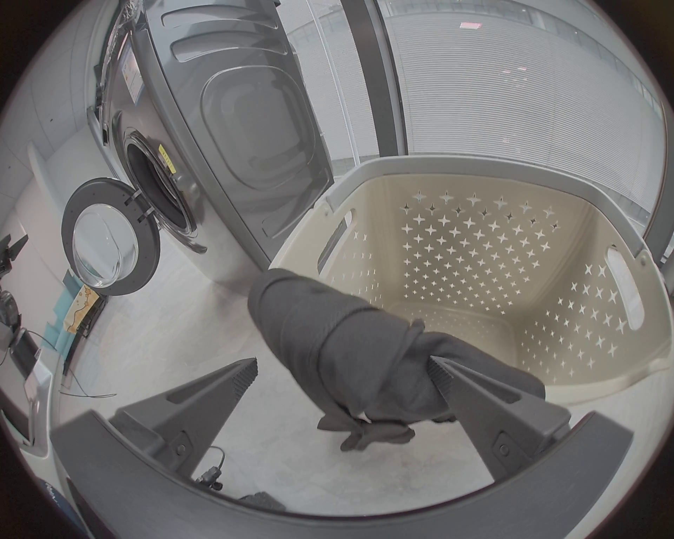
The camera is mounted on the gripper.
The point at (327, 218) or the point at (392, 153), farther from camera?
point at (392, 153)
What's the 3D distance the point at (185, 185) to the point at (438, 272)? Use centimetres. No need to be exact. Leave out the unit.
50
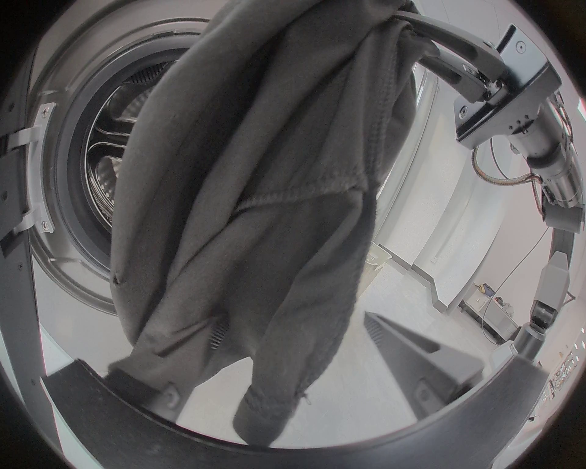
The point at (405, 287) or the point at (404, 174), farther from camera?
point at (404, 174)
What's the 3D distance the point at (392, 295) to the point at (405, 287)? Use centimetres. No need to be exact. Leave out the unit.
43
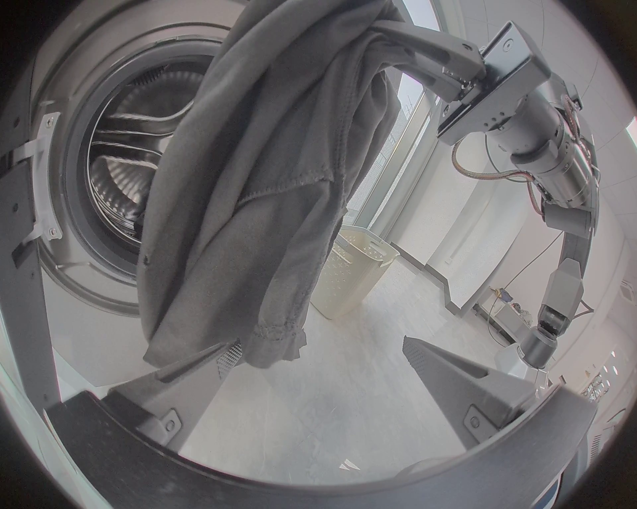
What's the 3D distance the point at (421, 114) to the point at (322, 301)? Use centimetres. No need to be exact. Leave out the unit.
224
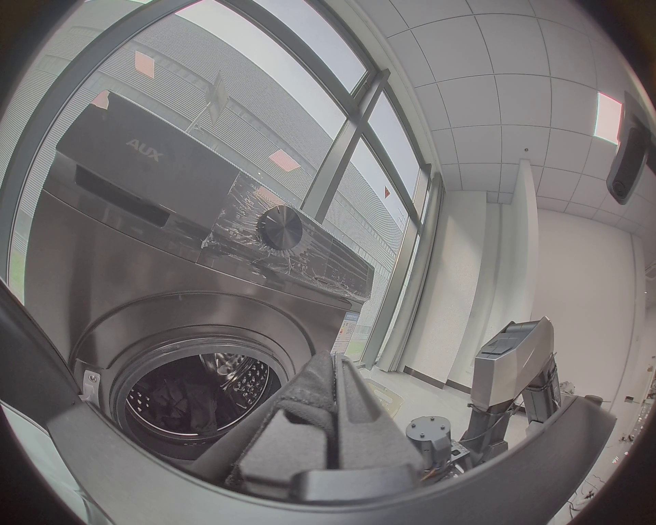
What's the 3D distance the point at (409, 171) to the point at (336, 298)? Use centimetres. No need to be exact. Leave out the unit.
232
